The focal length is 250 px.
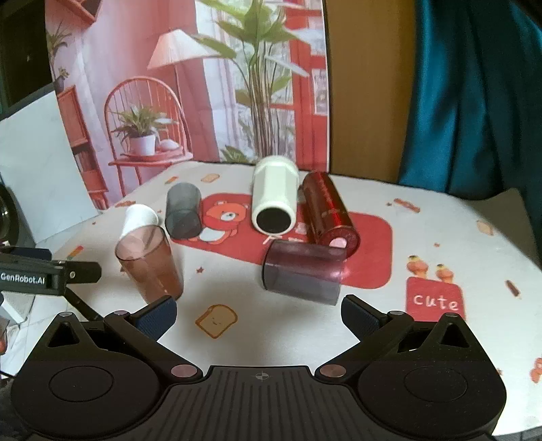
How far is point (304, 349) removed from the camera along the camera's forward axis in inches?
9.98

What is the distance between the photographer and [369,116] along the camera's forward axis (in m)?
0.555

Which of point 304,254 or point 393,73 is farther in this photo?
point 393,73

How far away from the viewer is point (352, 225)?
326mm

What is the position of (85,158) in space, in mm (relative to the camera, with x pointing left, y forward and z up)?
(911, 1011, 402)

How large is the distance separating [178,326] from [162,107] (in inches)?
32.21

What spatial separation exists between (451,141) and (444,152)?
3.3cm

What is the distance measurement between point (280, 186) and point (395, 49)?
41.9 cm

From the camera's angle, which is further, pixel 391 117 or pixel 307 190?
pixel 391 117

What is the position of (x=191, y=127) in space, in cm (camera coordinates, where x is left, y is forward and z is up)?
(26.1, 82.9, 39.7)

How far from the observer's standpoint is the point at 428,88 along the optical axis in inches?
13.79

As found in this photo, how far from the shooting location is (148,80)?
2.358 feet

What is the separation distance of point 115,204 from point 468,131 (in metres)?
0.826

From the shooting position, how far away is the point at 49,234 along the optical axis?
1.458 m

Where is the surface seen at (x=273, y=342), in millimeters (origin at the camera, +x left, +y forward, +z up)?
(-12, 264, -116)

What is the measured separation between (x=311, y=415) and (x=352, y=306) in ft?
0.251

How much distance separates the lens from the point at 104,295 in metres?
0.332

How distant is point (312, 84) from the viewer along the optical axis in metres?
0.645

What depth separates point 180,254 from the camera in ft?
1.292

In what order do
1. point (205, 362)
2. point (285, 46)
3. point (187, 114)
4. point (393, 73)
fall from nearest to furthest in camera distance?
point (205, 362)
point (393, 73)
point (285, 46)
point (187, 114)

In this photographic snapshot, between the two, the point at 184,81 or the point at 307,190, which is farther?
the point at 184,81

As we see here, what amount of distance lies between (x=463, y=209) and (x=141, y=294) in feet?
2.059

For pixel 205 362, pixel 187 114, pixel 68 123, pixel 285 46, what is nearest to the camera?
pixel 205 362
